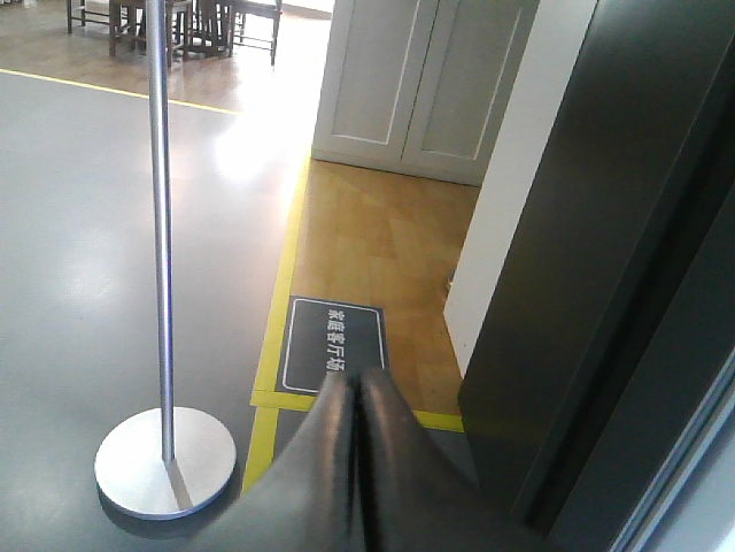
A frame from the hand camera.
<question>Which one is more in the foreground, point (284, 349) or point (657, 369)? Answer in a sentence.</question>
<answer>I'd say point (657, 369).</answer>
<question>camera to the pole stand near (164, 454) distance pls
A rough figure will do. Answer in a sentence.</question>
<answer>It's roughly 120 cm from the lens.</answer>
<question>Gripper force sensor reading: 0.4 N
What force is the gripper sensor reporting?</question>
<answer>0.4 N</answer>
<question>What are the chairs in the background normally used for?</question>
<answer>Sitting on</answer>
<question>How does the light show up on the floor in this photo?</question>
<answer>Bright light reflects off the shiny floor and leaves a washed-out glare near the top.</answer>
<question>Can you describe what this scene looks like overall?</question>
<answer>This is an indoor space with a shiny grey floor next to a wood-look floor, divided by yellow tape. A metal pole on a round base stands on the left, and pale cabinet doors and a dark panel are on the right. Dark wooden furniture can be seen in the background.</answer>
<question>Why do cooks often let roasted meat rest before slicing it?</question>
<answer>Resting helps the meat hold on to more of its juices when it is cut.</answer>
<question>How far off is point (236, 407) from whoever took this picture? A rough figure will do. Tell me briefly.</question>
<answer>142 cm from the camera.</answer>
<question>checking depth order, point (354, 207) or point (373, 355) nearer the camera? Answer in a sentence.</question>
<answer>Point (373, 355) is closer.</answer>
